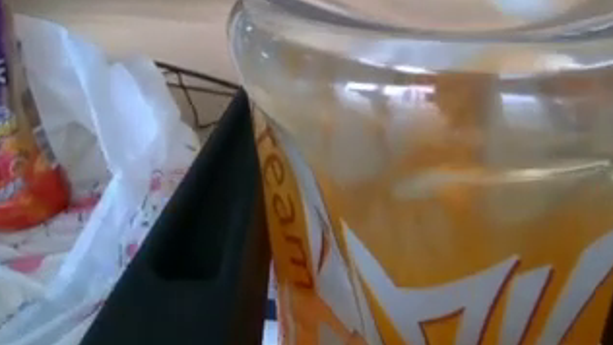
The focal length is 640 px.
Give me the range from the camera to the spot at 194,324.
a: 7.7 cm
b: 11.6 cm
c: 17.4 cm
a

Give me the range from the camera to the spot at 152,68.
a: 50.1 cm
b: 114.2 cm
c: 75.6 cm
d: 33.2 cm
a

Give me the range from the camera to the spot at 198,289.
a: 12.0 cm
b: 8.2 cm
b

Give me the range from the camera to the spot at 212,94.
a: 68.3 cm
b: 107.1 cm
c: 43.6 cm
a

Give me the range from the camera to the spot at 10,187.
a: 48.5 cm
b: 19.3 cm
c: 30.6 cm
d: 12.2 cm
a

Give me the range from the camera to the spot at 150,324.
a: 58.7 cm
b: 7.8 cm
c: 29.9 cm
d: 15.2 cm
b

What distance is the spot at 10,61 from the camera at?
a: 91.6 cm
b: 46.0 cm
b

